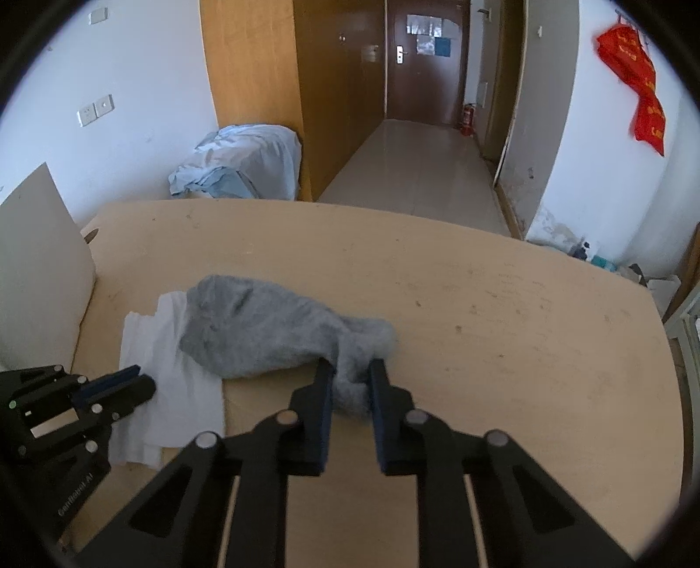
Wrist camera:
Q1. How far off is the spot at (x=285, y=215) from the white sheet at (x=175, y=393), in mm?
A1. 188 mm.

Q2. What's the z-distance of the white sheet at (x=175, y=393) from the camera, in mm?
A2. 131 mm.

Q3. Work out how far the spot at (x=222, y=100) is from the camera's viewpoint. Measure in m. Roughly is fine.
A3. 1.11 m.

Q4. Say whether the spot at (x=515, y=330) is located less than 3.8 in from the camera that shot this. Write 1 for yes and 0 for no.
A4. 0

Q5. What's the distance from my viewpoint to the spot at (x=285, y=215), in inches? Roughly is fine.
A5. 10 in.

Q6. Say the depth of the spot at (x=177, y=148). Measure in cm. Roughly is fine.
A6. 103 cm.

